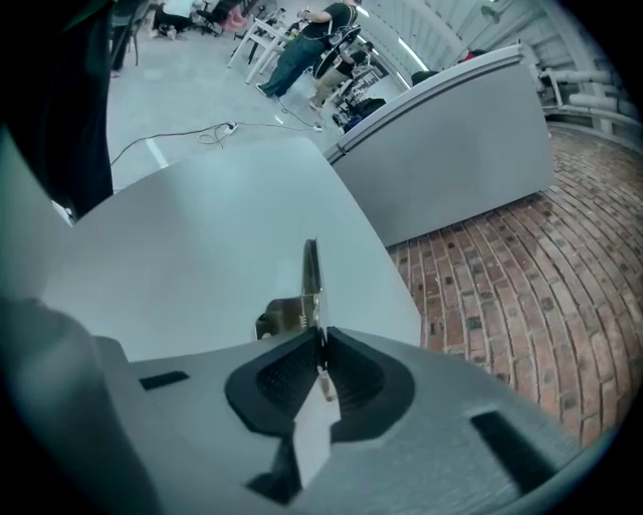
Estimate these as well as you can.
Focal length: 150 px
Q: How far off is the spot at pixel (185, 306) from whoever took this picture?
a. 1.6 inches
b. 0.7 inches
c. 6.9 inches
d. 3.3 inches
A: d.
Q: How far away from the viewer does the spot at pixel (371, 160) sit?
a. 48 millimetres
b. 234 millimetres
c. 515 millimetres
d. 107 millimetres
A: c.
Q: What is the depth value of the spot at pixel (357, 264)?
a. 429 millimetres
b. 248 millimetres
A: b.
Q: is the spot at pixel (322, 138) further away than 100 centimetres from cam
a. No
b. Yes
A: b.
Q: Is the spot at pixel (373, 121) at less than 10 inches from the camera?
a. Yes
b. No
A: b.
